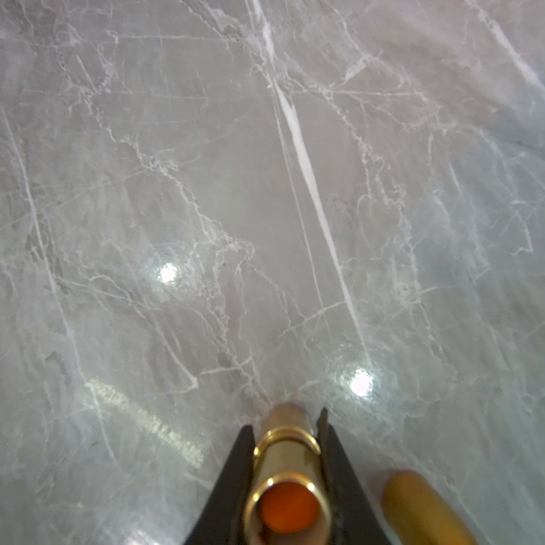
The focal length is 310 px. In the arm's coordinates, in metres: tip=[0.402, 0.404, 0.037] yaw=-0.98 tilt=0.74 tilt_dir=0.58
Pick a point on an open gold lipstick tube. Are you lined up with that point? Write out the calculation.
Open gold lipstick tube: pixel (288, 477)
Where the gripper would land if lowered straight down: (289, 440)
Error right in the picture ≈ -0.001 m
Error up in the picture ≈ 0.003 m
Picture right, in the arm's axes = (cos(yaw), sin(yaw)) = (cos(-0.98), sin(-0.98)) = (0.557, -0.830)
Picture up, in the arm's axes = (-sin(yaw), cos(yaw)) = (0.830, 0.557)
Move = error right × picture right + error up × picture up = -0.001 × (0.557, -0.830) + 0.003 × (0.830, 0.557) = (0.002, 0.003) m
New position = tip + move = (0.402, 0.404) + (0.002, 0.003) = (0.404, 0.407) m
Length of the move = √(0.002² + 0.003²) = 0.004 m
Lined up (within 0.02 m)? 0.004 < 0.02, so yes
